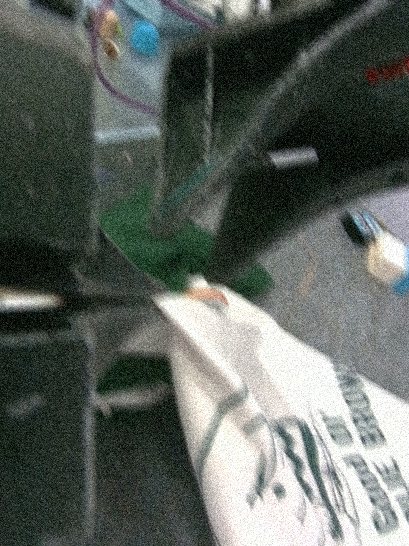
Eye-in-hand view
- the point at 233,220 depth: 217 mm
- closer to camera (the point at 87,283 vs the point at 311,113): the point at 87,283
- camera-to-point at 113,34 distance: 630 mm
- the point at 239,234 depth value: 212 mm
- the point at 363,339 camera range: 415 mm
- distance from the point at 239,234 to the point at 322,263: 297 mm
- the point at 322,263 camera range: 477 mm
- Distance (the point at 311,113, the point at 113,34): 575 mm
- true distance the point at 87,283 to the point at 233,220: 154 mm
